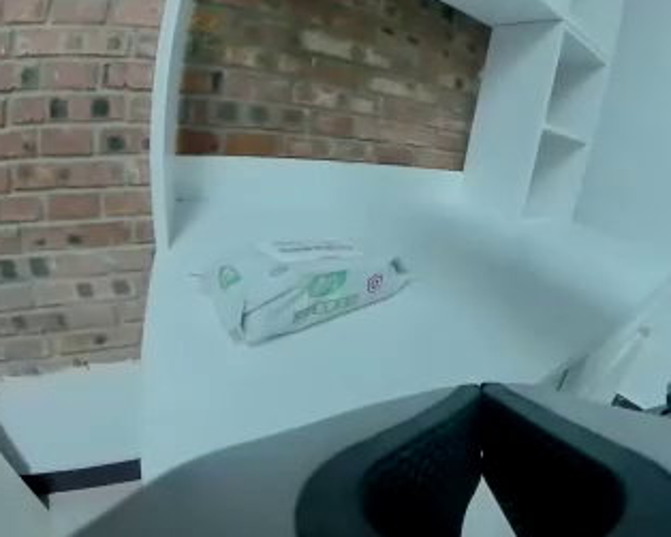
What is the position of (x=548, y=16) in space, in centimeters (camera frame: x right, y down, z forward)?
(41.3, -56.3, 47.2)

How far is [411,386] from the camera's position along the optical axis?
23.0 cm

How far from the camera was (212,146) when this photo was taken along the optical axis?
0.656m

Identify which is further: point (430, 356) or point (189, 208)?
point (189, 208)

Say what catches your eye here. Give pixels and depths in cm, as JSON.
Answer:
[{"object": "wipes pack", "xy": [302, 289], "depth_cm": 27.5}]

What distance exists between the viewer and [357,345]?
0.900 feet

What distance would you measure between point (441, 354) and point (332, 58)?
2.164 feet

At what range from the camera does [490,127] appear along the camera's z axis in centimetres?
69.7

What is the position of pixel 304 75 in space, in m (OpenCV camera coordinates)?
(-0.089, -0.399, 0.649)

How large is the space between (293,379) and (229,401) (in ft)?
0.148

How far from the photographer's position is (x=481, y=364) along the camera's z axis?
24.6cm

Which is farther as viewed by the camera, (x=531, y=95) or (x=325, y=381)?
(x=531, y=95)

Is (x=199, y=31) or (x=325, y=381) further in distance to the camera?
(x=199, y=31)

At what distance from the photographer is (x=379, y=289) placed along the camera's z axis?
12.85 inches

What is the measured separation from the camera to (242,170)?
0.633 metres

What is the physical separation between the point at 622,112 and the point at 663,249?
50.1 cm

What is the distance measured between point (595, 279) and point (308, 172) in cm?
58.6

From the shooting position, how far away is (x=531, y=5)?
1.507 ft
